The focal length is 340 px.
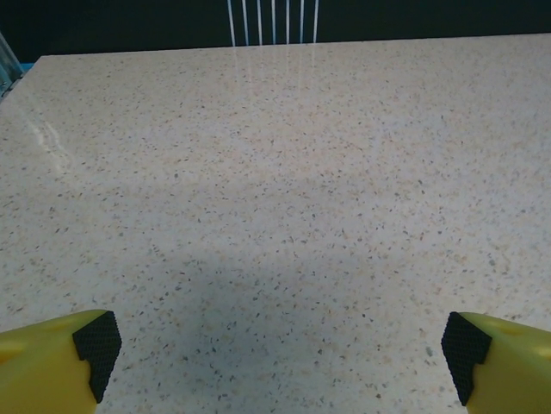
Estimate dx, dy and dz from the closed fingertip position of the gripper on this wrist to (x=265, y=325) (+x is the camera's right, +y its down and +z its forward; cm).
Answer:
(-0.7, 4.0, 11.7)

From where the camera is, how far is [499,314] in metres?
0.210

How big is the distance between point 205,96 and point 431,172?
0.828ft

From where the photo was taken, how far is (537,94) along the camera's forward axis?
366 millimetres

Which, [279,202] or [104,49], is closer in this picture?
[279,202]

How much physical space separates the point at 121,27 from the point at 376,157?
37.5 cm

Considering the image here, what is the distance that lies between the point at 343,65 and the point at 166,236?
30.5 cm

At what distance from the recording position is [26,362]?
2.63 inches

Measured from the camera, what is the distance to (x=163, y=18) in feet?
1.414

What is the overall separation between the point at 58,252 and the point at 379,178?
0.860ft

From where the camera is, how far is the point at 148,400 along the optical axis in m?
0.184

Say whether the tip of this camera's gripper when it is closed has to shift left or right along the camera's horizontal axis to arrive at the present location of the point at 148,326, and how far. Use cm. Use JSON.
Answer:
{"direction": "left", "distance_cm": 8.2}

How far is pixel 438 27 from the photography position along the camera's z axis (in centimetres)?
45.0

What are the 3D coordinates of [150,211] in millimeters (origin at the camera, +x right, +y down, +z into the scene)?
(-102, 4, 271)

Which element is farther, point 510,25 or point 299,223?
point 510,25

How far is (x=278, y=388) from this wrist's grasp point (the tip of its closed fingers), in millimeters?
115

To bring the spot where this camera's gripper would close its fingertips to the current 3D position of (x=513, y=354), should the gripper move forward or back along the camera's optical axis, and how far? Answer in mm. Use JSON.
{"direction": "back", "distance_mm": 22}

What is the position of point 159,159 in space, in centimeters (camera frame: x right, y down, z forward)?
(-10.8, -4.4, 31.2)

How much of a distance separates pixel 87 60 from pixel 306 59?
11.47 inches

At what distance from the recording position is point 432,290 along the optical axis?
0.728 feet

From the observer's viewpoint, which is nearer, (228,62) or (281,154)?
(281,154)

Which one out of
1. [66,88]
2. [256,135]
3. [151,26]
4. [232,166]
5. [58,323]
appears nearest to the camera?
[58,323]

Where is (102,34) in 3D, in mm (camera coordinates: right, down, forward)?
(-231, -230, 443)

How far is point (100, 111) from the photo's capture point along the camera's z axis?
366 mm

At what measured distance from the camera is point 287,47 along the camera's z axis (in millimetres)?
451

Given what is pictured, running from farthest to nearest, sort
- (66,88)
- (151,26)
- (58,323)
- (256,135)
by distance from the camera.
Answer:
(151,26) > (66,88) > (256,135) > (58,323)

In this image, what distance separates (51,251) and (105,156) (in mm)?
106
